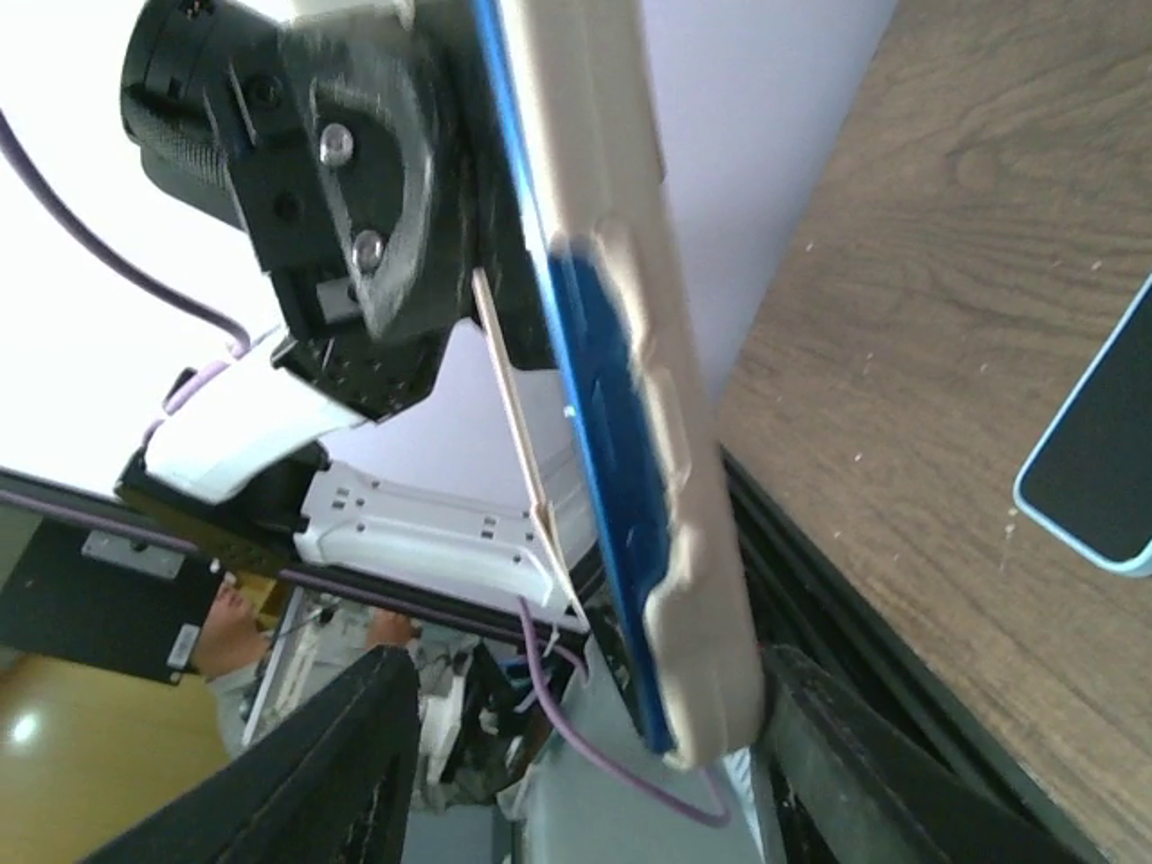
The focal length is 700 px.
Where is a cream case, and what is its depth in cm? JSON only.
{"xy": [630, 269], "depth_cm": 6.2}
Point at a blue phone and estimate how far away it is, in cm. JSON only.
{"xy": [603, 423], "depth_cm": 6.7}
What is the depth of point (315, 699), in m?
0.075
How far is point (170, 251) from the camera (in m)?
0.692
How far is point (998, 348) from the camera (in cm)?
39.0
